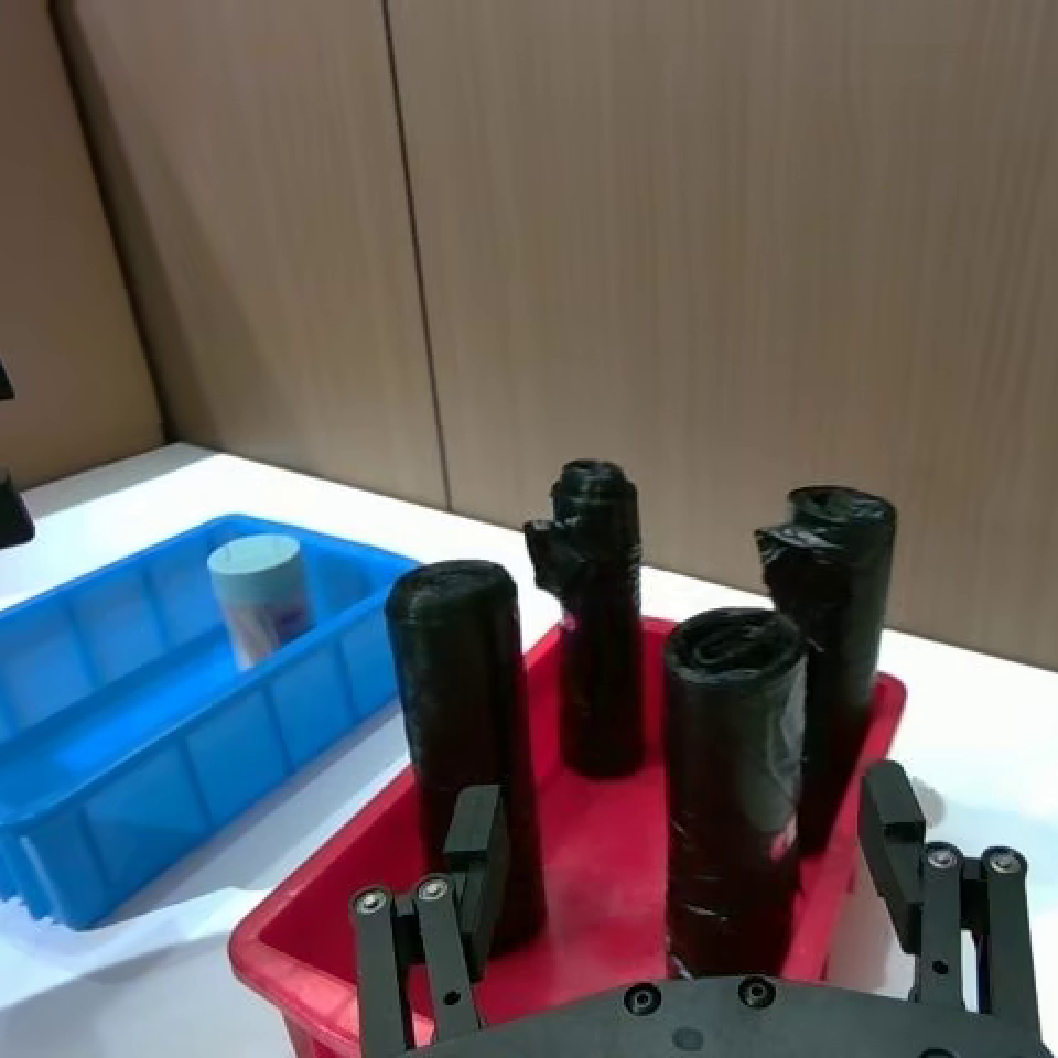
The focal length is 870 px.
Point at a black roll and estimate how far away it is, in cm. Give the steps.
Position in the image: (732, 660)
Opposite edges: (668, 792), (799, 792)
Apparent size = 799 - 668 = 131 px
Physical size ≈ 4.1 cm
Distance from the camera = focal length · physical size / apparent size = 870 · 4.1 / 131 = 27.2 cm
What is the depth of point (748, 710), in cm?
25.2
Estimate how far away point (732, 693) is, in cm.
24.9
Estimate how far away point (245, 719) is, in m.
0.412
